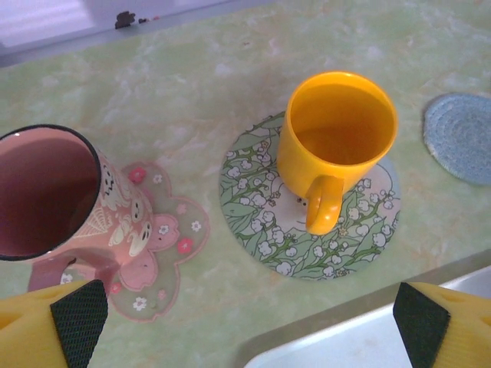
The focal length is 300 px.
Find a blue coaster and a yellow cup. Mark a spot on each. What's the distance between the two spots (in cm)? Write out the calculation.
Blue coaster: at (457, 119), depth ~ 32.4 cm
Yellow cup: at (340, 126), depth ~ 28.5 cm
Difference across the image ~ 14.1 cm
Depth difference = 32.4 - 28.5 = 3.9 cm
Total distance = sqrt(difference across the image**2 + depth difference**2) = sqrt(14.1**2 + 3.9**2) = 14.6 cm
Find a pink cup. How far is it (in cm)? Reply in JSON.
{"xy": [72, 210], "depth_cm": 28.1}
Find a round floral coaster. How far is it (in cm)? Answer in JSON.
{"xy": [265, 215], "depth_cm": 29.5}
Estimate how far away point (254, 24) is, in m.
0.380
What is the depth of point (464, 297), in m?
0.077
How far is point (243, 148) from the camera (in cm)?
32.0
